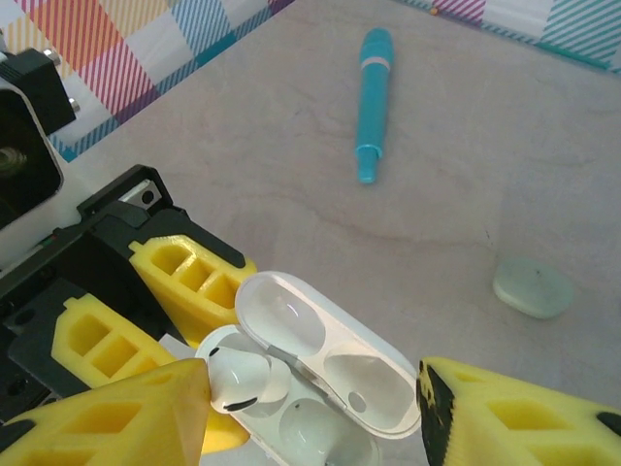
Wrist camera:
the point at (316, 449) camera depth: 10.2 cm
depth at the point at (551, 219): 36.6 cm
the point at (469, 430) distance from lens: 6.4 cm
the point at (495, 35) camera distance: 53.0 cm
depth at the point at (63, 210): 14.3 cm
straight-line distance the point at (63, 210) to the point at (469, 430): 14.9 cm
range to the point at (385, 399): 9.9 cm
